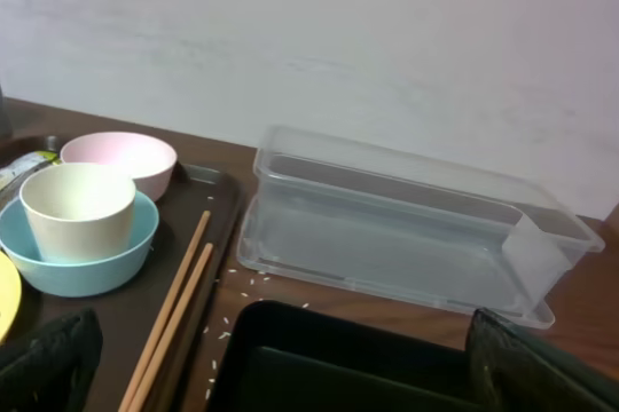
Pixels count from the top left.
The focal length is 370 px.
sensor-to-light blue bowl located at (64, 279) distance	27.6 cm
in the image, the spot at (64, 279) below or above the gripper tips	above
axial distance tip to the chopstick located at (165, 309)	16.2 cm
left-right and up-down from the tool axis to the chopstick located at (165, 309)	9.1 cm to the left, 12.8 cm down
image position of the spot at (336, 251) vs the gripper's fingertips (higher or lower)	higher
